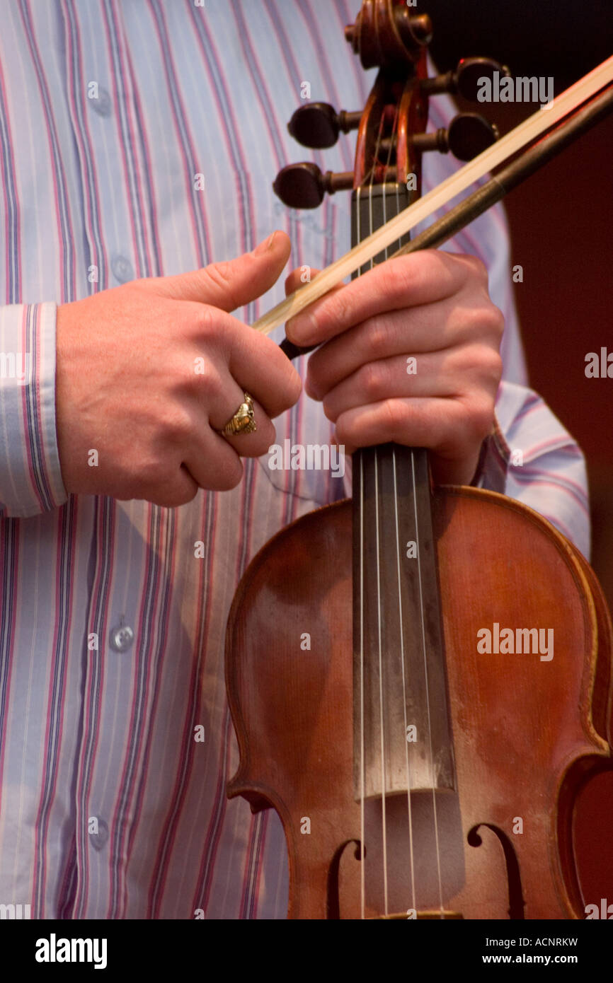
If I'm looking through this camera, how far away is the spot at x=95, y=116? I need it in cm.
Approximately 76.1 cm
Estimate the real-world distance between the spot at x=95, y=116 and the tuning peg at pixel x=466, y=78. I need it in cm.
Approximately 20.2 cm
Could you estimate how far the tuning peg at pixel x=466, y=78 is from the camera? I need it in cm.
Approximately 68.8 cm
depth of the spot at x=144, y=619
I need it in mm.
Approximately 709 mm
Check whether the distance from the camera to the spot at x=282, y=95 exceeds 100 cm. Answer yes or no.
No
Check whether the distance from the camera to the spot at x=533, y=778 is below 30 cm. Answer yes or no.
No
